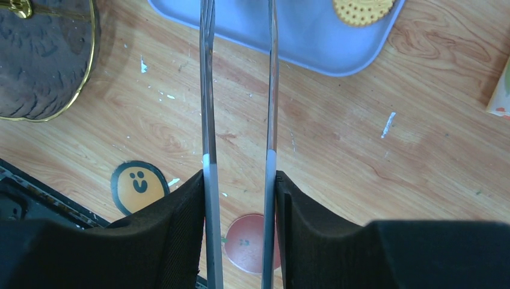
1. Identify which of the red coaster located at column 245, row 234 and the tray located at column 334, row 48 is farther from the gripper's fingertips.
The red coaster
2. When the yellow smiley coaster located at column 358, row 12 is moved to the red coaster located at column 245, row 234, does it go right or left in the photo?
Left
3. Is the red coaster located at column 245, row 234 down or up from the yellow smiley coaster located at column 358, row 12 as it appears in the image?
Down
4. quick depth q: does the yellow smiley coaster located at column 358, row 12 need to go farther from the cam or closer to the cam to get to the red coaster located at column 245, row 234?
Farther
